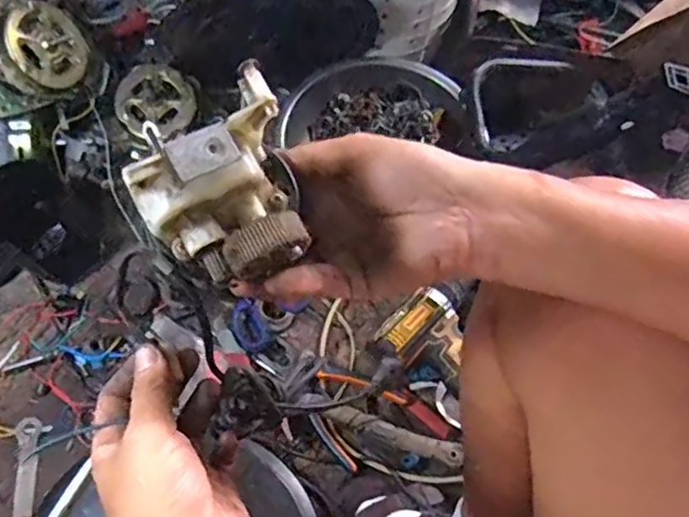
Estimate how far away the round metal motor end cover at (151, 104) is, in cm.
88.2
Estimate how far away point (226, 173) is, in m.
0.262
